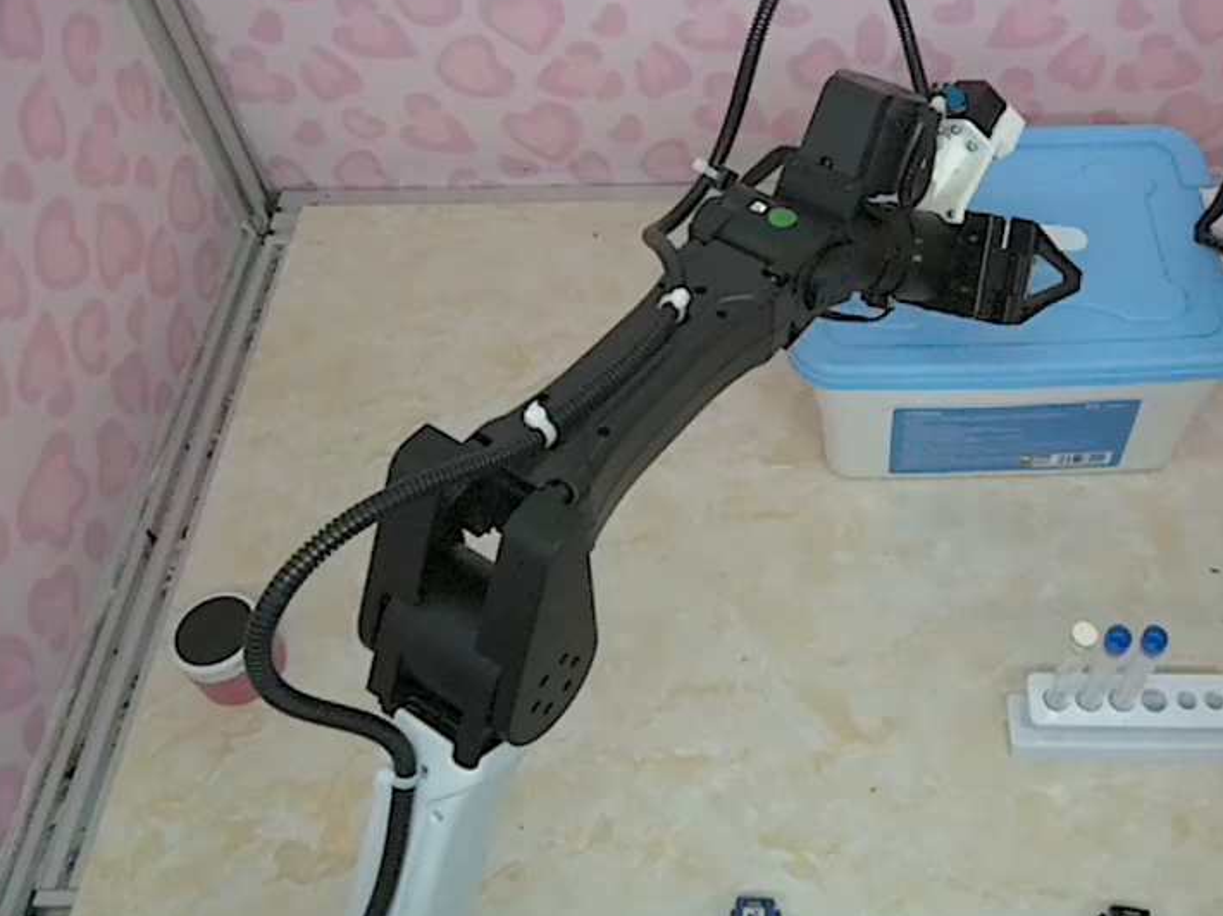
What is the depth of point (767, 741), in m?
0.899
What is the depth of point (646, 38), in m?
1.131
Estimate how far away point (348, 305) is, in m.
1.156
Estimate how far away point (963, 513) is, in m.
1.005
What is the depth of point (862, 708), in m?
0.910
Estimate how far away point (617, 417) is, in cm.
58.3
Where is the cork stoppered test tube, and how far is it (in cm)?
(1084, 636), 76.9 cm
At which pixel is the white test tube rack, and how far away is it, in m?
(1177, 715), 0.858 m
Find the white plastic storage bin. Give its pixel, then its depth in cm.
(1098, 429), 95.6 cm
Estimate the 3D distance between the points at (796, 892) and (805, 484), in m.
0.307
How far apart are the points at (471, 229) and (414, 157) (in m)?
0.096
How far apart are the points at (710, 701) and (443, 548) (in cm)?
38.0
